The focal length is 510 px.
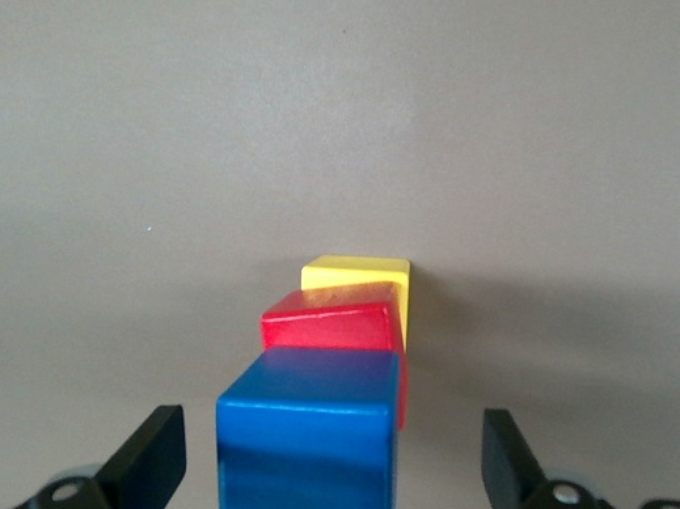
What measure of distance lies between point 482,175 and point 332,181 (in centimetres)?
8.1

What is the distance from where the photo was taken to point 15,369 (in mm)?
319

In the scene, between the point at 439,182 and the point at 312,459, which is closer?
the point at 312,459

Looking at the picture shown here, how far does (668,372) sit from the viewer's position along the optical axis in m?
0.260

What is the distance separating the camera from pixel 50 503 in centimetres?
10.8

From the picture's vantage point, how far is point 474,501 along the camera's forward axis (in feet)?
0.934

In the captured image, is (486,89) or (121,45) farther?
(121,45)

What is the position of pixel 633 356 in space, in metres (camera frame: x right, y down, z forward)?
(0.157, 0.055, 0.262)

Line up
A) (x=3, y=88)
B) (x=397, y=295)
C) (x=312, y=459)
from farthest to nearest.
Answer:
(x=3, y=88), (x=397, y=295), (x=312, y=459)

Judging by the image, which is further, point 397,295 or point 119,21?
point 119,21

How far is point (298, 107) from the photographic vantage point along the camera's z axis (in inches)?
10.82

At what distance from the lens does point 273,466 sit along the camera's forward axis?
145mm

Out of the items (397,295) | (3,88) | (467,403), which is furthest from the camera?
(3,88)

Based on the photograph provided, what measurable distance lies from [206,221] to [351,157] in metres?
0.090

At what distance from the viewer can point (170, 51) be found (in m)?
0.282

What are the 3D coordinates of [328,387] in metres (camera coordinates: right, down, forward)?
(-0.003, 0.039, 0.152)

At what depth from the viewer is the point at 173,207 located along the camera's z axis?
292 mm

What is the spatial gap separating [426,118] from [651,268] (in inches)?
5.63

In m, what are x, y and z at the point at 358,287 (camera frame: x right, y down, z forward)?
(0.008, 0.014, 0.219)

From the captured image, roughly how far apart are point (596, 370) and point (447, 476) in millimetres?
102

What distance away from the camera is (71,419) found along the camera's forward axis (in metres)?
0.317

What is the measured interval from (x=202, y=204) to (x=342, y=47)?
0.380ft

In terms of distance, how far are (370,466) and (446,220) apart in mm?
158
